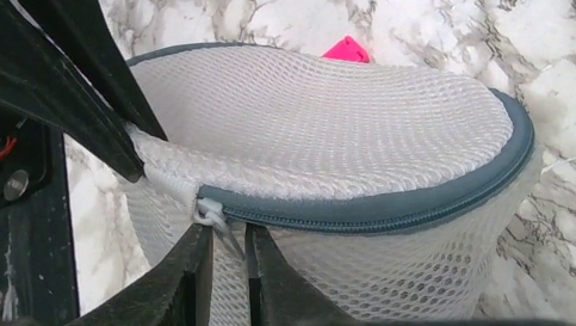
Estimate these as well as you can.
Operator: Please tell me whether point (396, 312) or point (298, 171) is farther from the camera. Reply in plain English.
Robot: Comparing point (298, 171) and point (396, 312), the more distant object is point (396, 312).
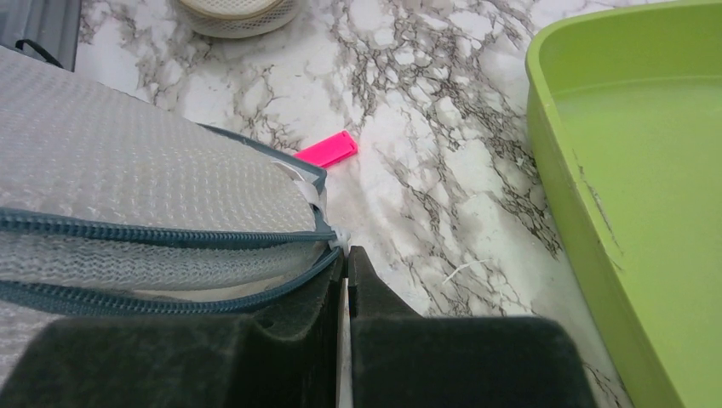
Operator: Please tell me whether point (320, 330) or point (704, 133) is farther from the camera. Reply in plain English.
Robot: Comparing point (704, 133) and point (320, 330), the more distant object is point (704, 133).
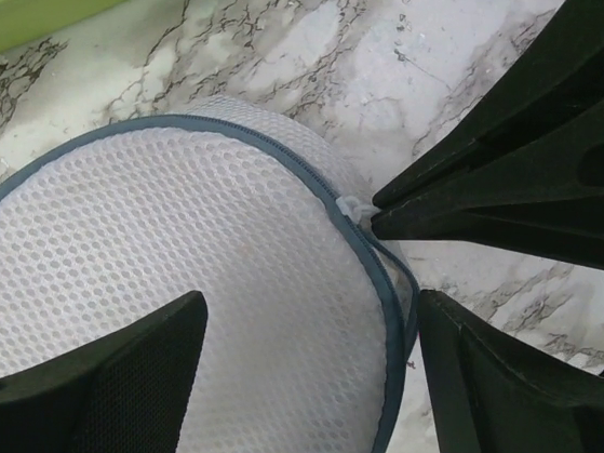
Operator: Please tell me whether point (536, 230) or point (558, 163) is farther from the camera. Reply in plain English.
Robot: Comparing point (558, 163) and point (536, 230), the more distant object is point (536, 230).
